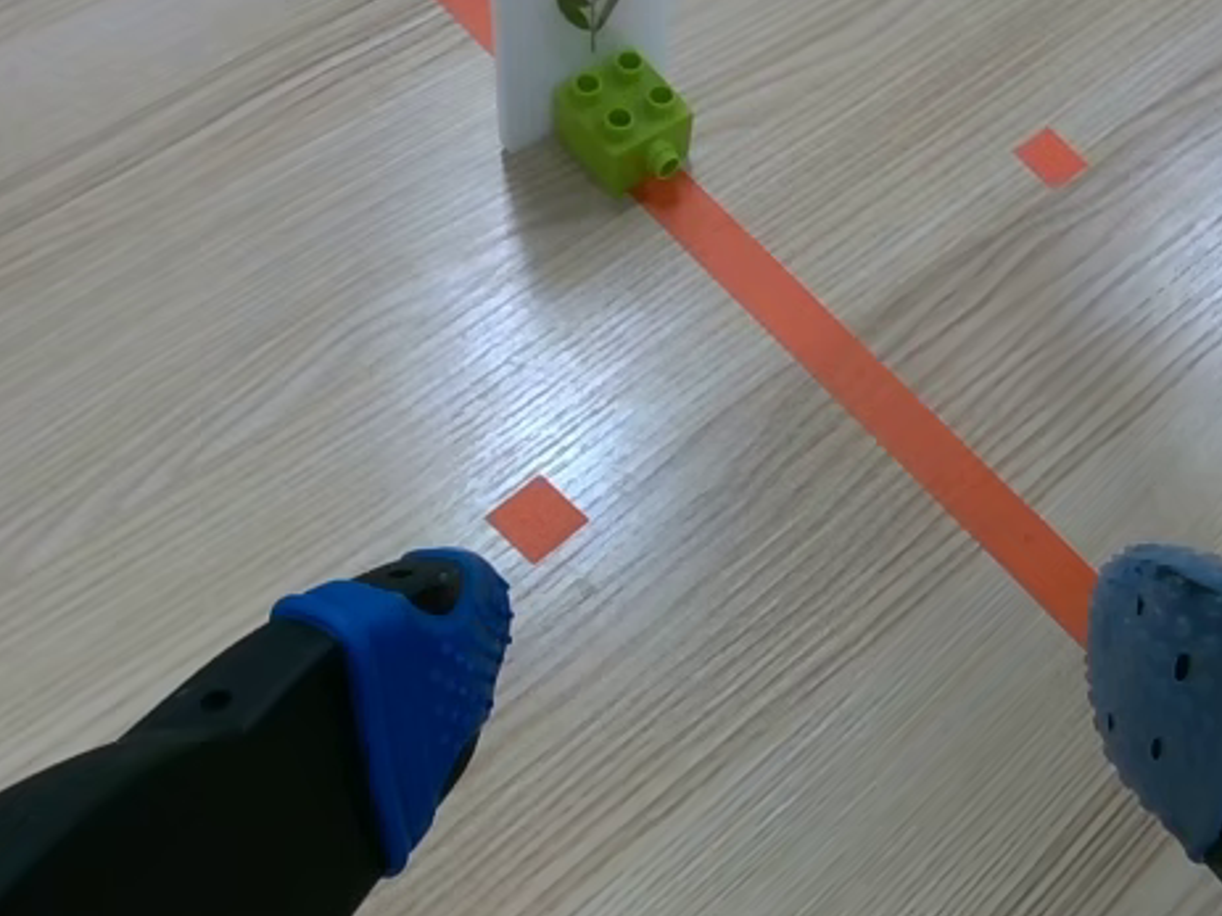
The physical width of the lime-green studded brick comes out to 1.6 in.
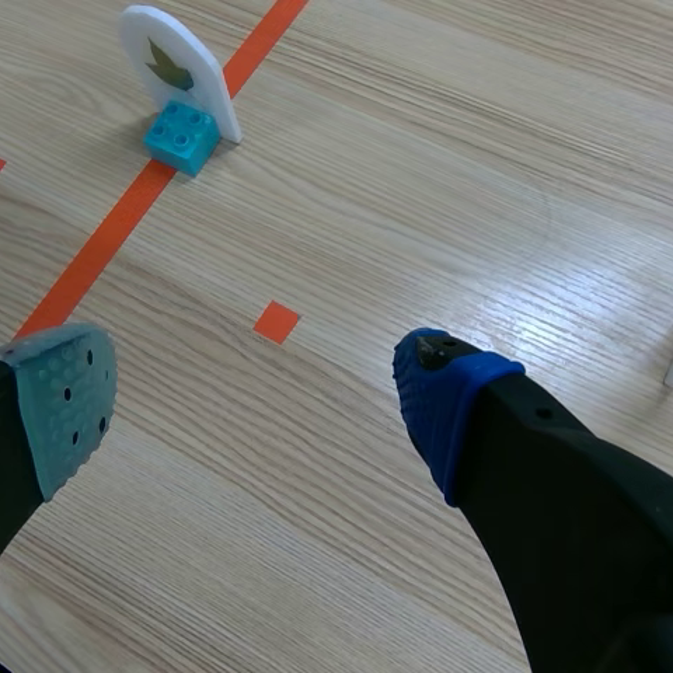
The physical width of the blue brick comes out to 1.5 in.
